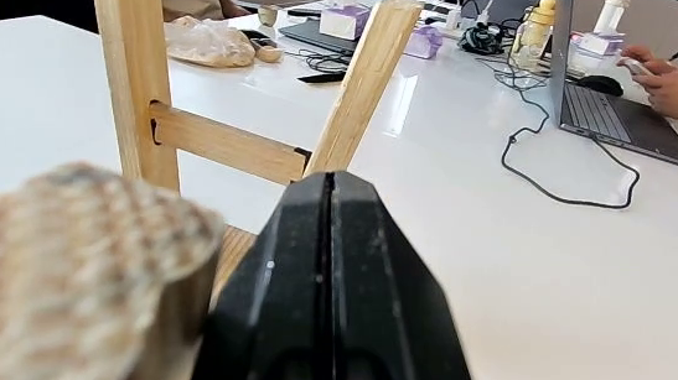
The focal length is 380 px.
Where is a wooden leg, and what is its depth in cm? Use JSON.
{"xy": [336, 142], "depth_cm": 18.1}
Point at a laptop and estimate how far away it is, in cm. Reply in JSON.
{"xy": [617, 121], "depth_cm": 72.6}
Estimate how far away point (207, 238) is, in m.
0.070
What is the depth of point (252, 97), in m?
0.597
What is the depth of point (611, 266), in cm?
38.1
